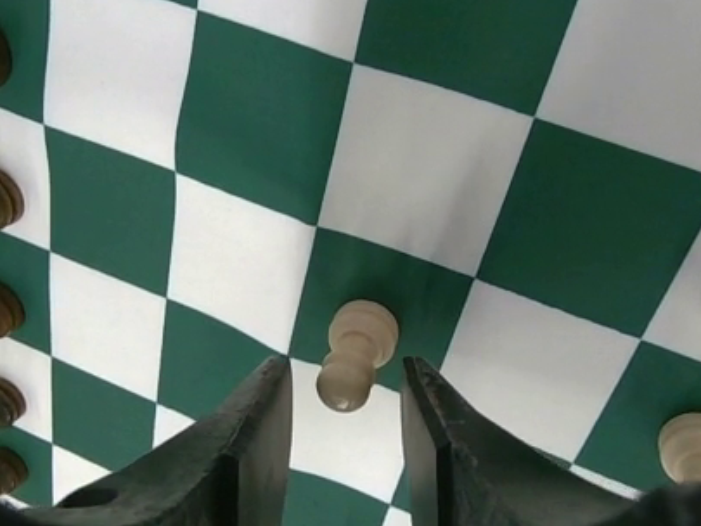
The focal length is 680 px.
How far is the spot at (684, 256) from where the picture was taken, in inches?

I'd estimate 5.2 in.

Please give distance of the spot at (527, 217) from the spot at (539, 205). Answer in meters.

About 0.004 m apart.

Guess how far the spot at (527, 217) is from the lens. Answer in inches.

It's roughly 5.5 in from the lens.

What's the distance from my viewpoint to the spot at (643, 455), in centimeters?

15.3 cm from the camera.

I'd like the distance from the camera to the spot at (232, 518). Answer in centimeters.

7.9 cm from the camera.

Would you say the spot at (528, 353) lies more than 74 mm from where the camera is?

Yes.

